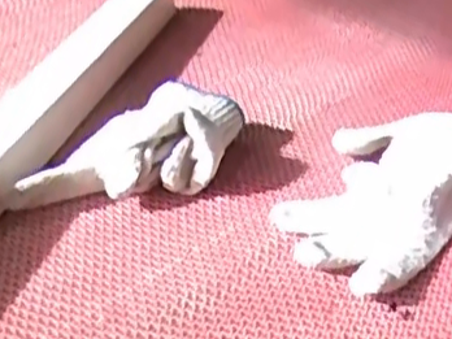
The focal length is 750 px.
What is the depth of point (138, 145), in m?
0.463
